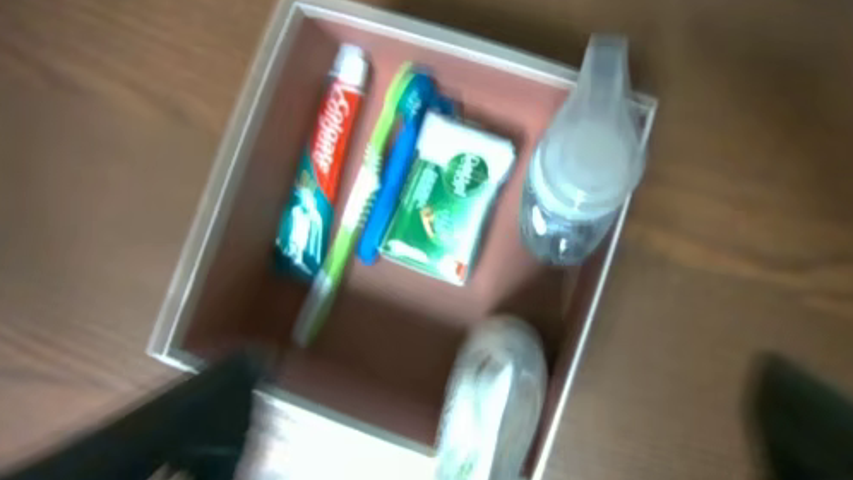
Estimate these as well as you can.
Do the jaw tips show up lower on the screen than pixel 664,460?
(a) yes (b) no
(b) no

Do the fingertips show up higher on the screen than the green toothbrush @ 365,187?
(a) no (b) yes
(a) no

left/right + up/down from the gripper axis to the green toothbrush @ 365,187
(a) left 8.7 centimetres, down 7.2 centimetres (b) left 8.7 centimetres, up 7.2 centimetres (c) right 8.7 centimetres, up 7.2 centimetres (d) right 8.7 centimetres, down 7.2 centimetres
(a) left 8.7 centimetres, down 7.2 centimetres

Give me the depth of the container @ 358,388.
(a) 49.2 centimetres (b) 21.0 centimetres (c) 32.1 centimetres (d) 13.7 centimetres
(c) 32.1 centimetres

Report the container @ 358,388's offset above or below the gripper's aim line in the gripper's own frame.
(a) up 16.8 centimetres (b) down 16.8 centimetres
(b) down 16.8 centimetres

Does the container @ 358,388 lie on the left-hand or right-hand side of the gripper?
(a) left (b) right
(a) left

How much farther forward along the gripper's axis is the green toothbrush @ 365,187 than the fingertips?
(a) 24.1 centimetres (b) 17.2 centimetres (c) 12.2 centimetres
(a) 24.1 centimetres

